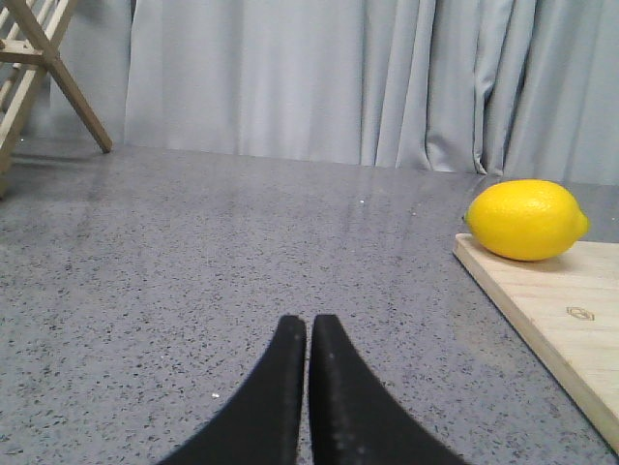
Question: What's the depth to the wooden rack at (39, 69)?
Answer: 53.1 centimeters.

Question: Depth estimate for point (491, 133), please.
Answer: 75.1 centimeters.

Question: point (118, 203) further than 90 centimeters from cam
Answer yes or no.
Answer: No.

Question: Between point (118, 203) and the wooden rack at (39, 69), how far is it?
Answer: 18.0 centimeters.

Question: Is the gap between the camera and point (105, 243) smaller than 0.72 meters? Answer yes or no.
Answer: Yes.

